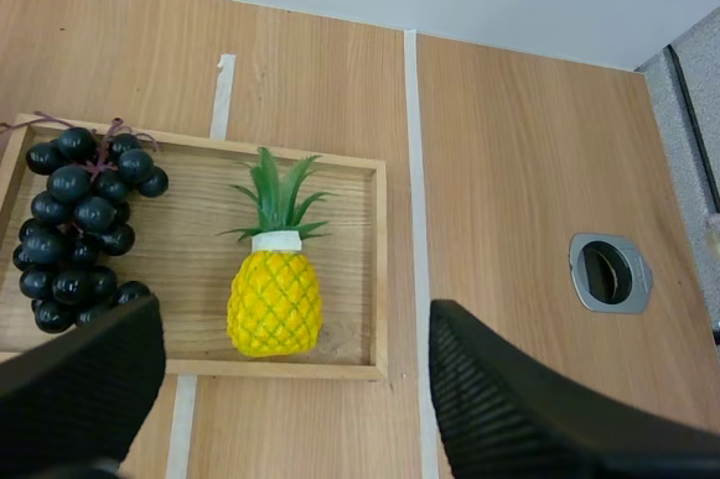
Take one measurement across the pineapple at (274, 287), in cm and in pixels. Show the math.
Physical size ≈ 10.8 cm
Edge pixels: (271, 354), (281, 181)
Size in the image = √((281 − 271)² + (354 − 181)²) = 173 px
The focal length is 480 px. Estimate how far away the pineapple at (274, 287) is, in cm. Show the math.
Distance = focal length × physical size / size in the image = 480 × 10.8 / 173 = 30.0 cm
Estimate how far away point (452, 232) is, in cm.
39.6
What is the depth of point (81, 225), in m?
0.275
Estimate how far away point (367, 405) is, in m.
0.332
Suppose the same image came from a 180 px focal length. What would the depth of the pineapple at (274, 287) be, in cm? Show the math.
Distance = focal length × physical size / size in the image = 180 × 10.8 / 173 = 11.2 cm
